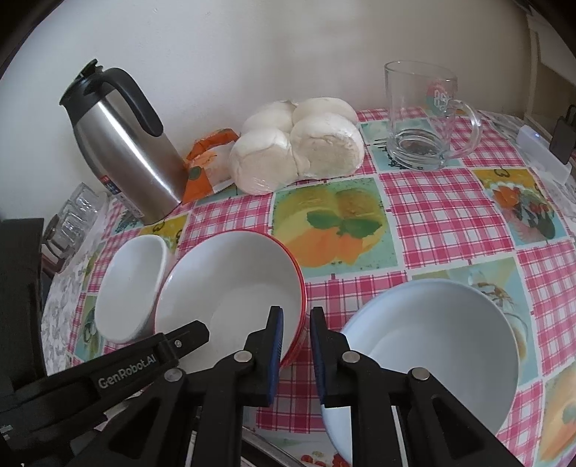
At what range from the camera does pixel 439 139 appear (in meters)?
0.20

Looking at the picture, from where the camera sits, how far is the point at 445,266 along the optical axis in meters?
0.15

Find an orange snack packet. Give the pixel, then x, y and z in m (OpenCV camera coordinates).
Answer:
(204,166), at (-0.110, -0.091, 0.281)

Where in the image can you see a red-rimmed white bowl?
[230, 292]

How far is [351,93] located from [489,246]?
340mm

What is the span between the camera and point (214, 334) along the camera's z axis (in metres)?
0.17

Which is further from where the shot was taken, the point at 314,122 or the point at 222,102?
the point at 222,102

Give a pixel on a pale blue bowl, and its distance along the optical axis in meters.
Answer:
(435, 344), 0.104 meters

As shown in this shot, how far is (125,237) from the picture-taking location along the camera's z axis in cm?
33.7

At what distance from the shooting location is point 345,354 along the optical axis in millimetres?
74

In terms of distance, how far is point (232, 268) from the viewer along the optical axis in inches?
6.79

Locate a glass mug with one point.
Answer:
(424, 114)

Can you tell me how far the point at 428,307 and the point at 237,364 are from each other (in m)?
0.11

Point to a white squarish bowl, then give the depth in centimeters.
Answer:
[132,288], 21.4 centimeters

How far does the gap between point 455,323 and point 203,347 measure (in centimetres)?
17.5

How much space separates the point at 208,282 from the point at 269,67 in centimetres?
36.0

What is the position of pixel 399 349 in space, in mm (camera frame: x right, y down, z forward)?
(66, 68, 111)

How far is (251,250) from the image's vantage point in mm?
160

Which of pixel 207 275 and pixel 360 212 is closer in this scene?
pixel 207 275

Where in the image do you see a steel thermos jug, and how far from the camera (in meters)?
(126, 147), 0.237 meters

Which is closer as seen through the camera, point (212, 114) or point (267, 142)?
point (267, 142)

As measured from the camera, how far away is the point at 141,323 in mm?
138

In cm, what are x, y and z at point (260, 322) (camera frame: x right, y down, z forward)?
(-2.1, 6.6, 16.0)
